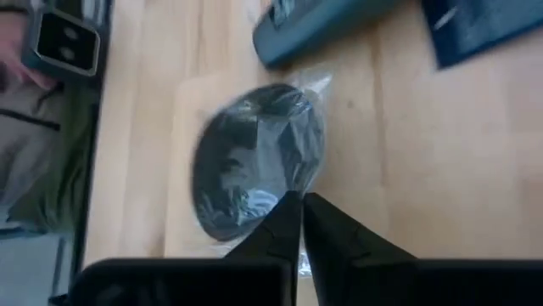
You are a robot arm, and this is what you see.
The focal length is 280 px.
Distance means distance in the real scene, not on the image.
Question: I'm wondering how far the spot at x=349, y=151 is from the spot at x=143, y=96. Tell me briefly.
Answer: Around 6.7 inches, point to point.

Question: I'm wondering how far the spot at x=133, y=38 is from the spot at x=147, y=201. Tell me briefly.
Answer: Around 5.7 inches, point to point.

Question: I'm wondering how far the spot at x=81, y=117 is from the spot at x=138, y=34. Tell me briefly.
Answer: Around 3.7 inches, point to point.

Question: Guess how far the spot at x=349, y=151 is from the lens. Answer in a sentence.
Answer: It's roughly 5.5 inches from the lens.

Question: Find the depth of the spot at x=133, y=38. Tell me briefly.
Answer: 9.5 inches, roughly.

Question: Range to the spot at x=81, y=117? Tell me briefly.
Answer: 10.0 inches, roughly.

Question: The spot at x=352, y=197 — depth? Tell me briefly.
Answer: Maybe 5.3 inches.

